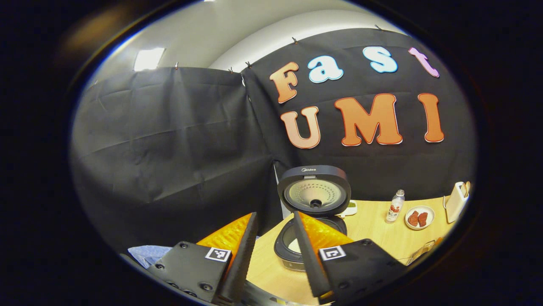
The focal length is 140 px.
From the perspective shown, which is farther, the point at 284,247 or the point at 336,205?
the point at 336,205

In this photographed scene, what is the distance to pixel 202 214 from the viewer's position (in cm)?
70.6

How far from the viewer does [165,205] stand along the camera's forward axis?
0.542 m

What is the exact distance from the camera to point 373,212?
19.98 inches

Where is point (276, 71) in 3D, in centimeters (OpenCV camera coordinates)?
(4.1, -74.7, 90.5)

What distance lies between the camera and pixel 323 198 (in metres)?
0.395

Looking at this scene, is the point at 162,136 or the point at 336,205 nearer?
the point at 336,205

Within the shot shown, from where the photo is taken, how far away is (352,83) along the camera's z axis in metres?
0.565

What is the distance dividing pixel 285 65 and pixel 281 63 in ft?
0.199

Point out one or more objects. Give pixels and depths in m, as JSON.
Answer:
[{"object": "cooker", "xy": [312, 212], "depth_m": 0.436}]

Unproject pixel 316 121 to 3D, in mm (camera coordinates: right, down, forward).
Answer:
(285, -235, 813)

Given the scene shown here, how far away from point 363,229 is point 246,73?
1.643m

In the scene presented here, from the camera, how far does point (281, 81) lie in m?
0.905

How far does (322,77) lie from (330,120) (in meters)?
0.324

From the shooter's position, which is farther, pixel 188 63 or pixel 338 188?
pixel 188 63

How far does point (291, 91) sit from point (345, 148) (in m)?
0.579

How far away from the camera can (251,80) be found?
1124mm

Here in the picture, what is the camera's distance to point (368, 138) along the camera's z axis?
0.601m
